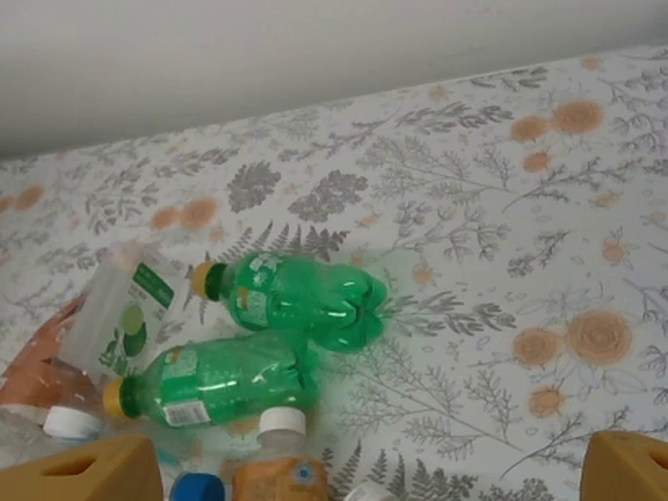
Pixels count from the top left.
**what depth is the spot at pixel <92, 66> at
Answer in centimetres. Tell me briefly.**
74.6 centimeters from the camera.

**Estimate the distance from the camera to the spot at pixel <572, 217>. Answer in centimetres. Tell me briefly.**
It's 46.7 centimeters away.

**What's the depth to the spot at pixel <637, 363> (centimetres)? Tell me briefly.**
39.0 centimeters, roughly.

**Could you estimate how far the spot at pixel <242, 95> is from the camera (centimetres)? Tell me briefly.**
Approximately 74.1 centimeters.

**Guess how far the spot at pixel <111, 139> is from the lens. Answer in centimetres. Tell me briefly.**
Around 84.7 centimeters.

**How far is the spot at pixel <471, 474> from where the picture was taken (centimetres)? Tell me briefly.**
Estimated at 39.2 centimeters.

